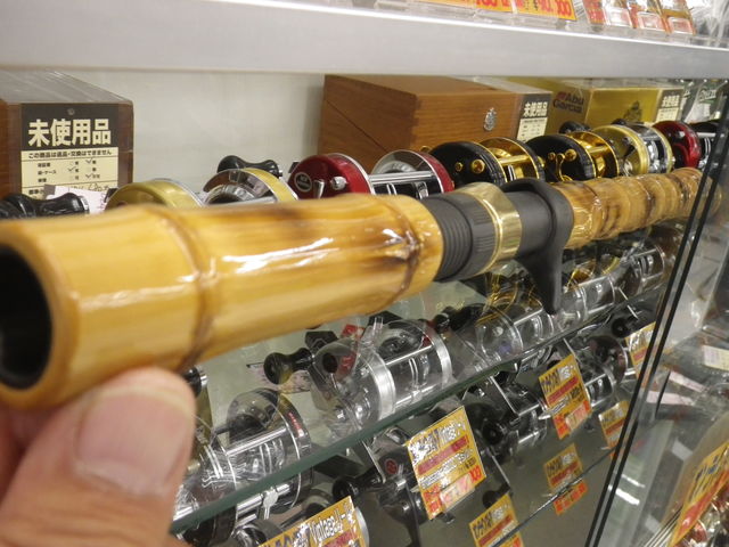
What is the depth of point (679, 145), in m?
0.567
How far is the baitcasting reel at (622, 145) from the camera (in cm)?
50.5
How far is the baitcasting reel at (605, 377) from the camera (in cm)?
65.8
